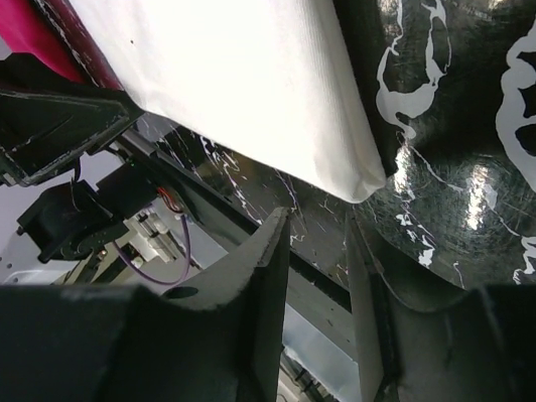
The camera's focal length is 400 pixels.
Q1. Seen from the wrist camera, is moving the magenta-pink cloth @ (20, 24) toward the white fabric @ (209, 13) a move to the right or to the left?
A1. right

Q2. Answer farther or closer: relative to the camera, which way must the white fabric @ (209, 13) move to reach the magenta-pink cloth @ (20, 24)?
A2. farther

